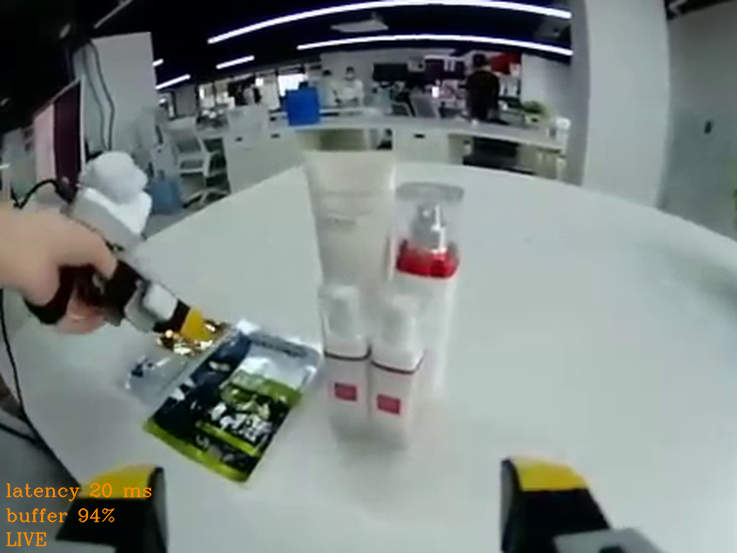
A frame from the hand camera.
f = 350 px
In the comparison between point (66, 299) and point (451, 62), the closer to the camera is point (66, 299).
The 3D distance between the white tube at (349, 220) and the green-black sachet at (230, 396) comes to 18 centimetres.
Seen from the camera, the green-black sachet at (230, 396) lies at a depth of 27 centimetres.
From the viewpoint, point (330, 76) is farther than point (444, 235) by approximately 514 centimetres.
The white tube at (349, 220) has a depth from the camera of 22 centimetres.
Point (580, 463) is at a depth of 20 centimetres.
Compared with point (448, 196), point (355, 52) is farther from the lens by 484 centimetres.
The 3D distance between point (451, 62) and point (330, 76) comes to 219 centimetres.
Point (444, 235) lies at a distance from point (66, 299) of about 28 centimetres.
